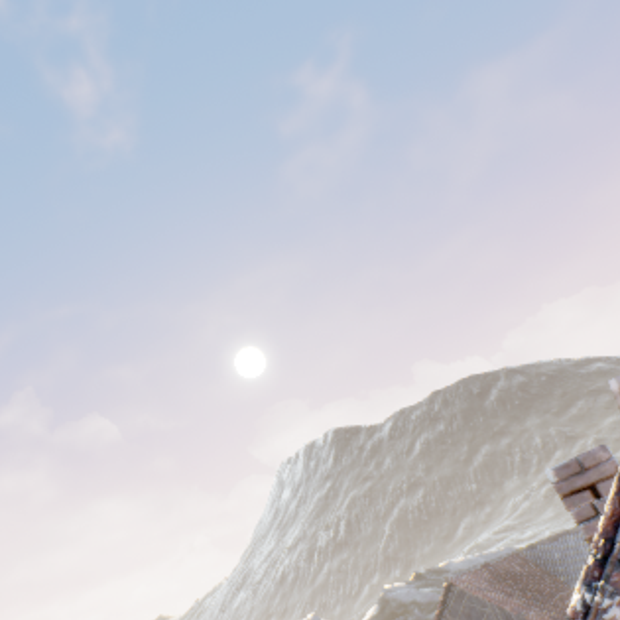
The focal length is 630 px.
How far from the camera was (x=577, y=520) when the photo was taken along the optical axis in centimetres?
551

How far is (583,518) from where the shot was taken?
5.50 m

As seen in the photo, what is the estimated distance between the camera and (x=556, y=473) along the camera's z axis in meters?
5.71

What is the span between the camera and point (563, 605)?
25.8 metres

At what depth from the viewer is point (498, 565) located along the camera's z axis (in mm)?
28863

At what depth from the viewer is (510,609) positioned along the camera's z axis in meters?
23.9

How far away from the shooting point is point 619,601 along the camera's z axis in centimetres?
147

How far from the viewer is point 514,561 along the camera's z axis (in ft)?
98.8

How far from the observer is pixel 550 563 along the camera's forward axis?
30.0 metres
